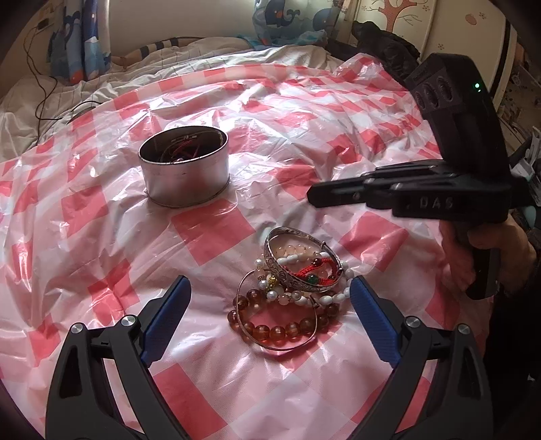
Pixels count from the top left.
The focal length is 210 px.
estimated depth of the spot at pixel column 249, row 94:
0.405 metres
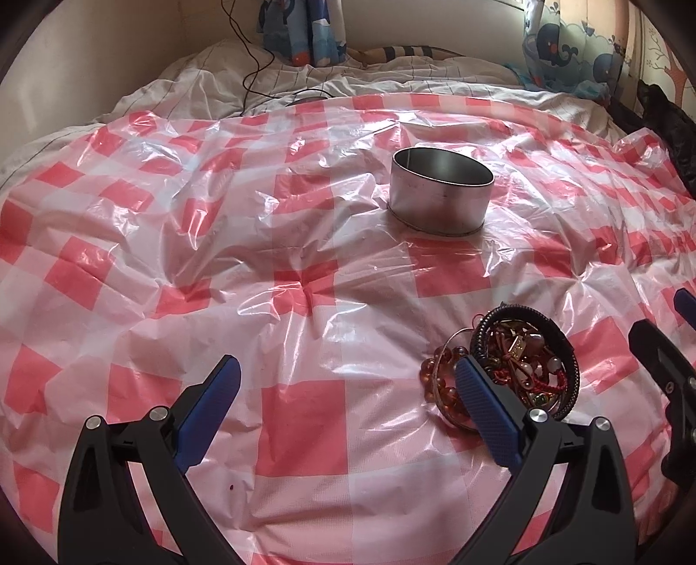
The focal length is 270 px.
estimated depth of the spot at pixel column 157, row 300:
0.196 metres
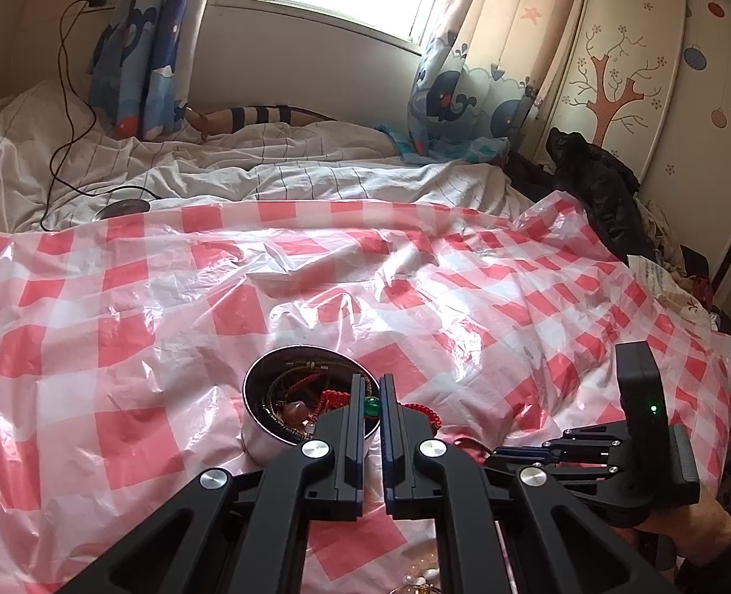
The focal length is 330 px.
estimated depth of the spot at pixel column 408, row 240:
0.536 metres
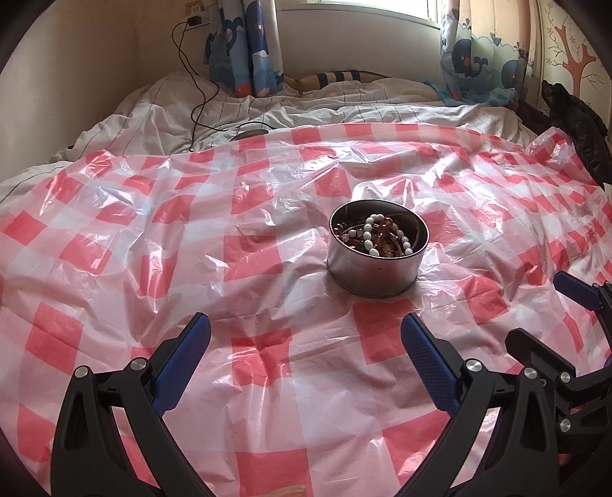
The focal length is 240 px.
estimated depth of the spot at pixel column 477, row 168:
0.408 metres
